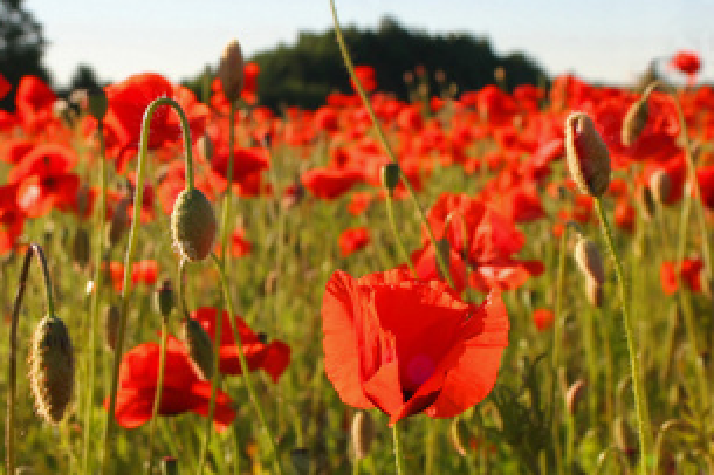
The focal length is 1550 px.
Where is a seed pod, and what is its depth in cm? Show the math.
Pixel: (50, 368)
Edges: (50, 317), (52, 424)
Span in the image = √((52 − 50)² + (424 − 317)²) = 107 px
Actual span ≈ 2.1 cm
Depth = focal length × actual span / span in the image = 1550 × 2.1 / 107 = 30.4 cm
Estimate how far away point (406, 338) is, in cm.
29.0
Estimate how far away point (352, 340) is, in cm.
29.1
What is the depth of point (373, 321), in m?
0.286
